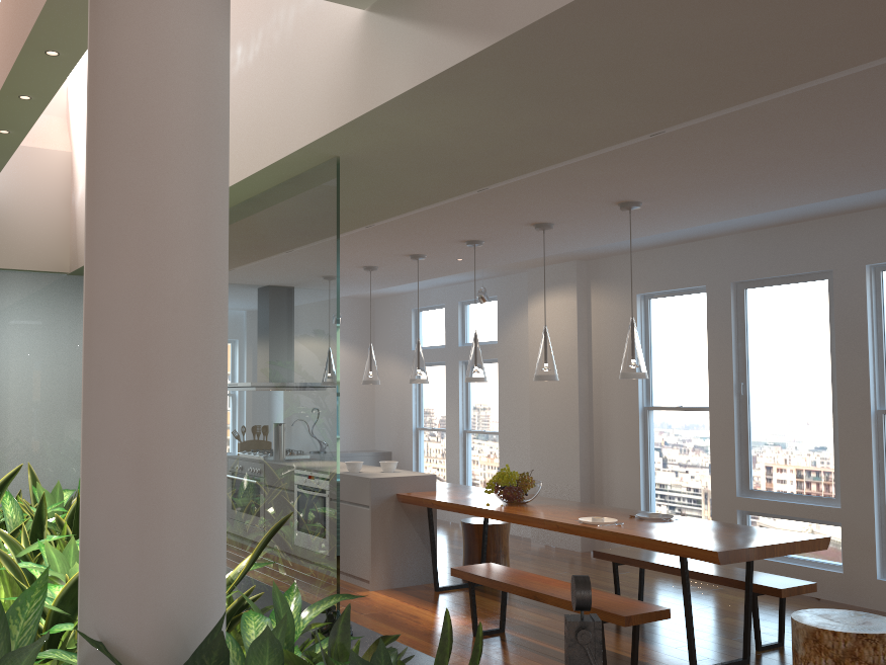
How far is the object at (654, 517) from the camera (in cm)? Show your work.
Endpoints: (635, 515), (673, 518)
Real size ~ 23.2 cm
Size in the image = sqrt((673 - 635)**2 + (518 - 515)**2) = 38 px
Focal length ~ 900 px
Distance from the camera = focal length * real size / size in the image = 900 * 23.2 / 38 = 549.5 cm
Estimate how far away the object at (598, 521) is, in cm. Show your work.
Endpoints: (578, 520), (618, 520)
Real size ~ 23.3 cm
Size in the image = 618 - 578 = 40 px
Distance from the camera = focal length * real size / size in the image = 900 * 23.3 / 40 = 524.2 cm
